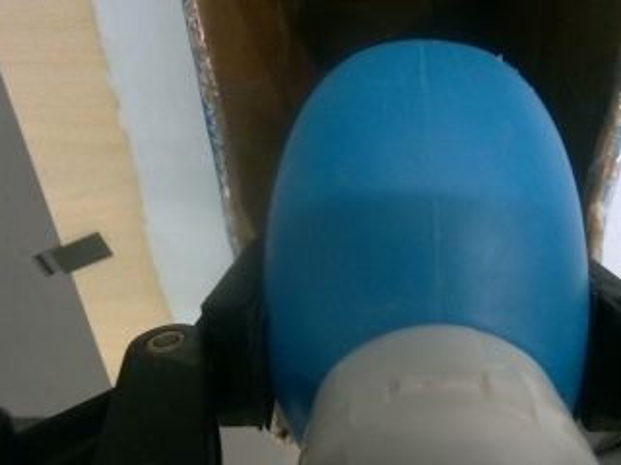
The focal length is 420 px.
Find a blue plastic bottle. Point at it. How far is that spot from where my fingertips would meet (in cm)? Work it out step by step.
Where the fingertips would meet: pixel (399, 260), depth ≈ 11.4 cm
Blue plastic bottle: pixel (427, 223), depth ≈ 6.8 cm
Forward = object depth - fingertip depth = 6.8 - 11.4 = -4.6 cm
Right of the fingertips ≈ 0.1 cm
Down from the fingertips ≈ -0.9 cm
Straight-line distance = √(forward² + right² + down²) = √((-4.6)² + 0.1² + (-0.9)²) = 4.7 cm
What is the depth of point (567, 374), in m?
0.073
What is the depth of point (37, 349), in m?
1.151
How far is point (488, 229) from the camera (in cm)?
6.9
